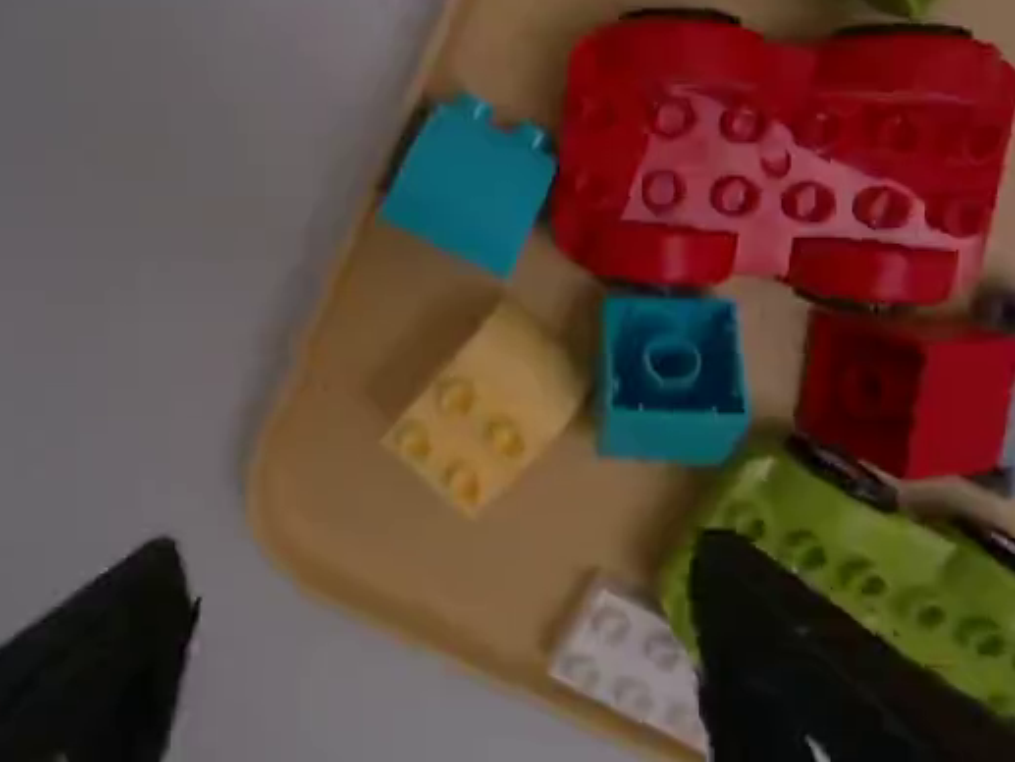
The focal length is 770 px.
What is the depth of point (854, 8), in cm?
18.0
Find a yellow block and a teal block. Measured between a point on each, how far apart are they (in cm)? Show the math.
Yellow block: at (485, 411), depth: about 19.4 cm
Teal block: at (672, 380), depth: about 18.1 cm
Difference across the image: about 4.4 cm
Depth difference = 19.4 - 18.1 = 1.3 cm
Straight-line distance = sqrt(difference across the image^2 + depth difference^2) = sqrt(4.4^2 + 1.3^2) = 4.6 cm
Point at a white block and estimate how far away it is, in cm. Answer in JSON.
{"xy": [629, 666], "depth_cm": 21.5}
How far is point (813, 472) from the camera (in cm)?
18.2
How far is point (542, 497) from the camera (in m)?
0.214
